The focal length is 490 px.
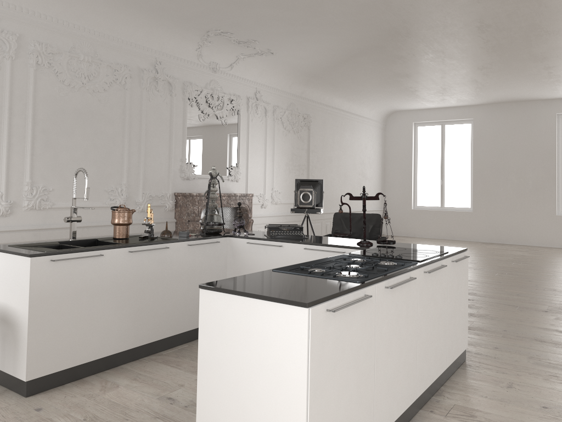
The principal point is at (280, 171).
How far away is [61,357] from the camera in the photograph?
320cm

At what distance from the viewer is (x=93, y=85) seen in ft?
22.0

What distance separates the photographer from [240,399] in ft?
6.71

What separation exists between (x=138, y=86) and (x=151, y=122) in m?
0.58

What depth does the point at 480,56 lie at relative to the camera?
884cm

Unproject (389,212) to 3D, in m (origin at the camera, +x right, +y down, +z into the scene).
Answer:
(3.36, 1.26, 14.98)

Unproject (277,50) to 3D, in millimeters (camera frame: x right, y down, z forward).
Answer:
(-64, -2179, 8724)

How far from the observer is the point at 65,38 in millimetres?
6369

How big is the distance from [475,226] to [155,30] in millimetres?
10246

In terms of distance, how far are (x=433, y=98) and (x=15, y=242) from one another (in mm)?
10434

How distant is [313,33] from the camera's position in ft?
25.3

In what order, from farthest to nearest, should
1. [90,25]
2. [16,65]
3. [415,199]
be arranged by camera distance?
1. [415,199]
2. [90,25]
3. [16,65]

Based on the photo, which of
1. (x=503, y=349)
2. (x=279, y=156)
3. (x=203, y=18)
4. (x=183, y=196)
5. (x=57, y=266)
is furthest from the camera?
(x=279, y=156)

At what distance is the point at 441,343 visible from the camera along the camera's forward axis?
10.8ft

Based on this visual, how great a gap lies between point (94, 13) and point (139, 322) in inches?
182

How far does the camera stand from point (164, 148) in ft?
25.5

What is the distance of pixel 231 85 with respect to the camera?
29.9 feet

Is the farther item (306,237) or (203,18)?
(203,18)

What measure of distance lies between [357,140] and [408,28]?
628cm

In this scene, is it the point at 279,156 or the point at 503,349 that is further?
the point at 279,156

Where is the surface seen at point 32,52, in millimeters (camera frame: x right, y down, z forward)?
(-3058, -1472, 5974)

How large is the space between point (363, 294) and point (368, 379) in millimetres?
422

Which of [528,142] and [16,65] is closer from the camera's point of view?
[16,65]
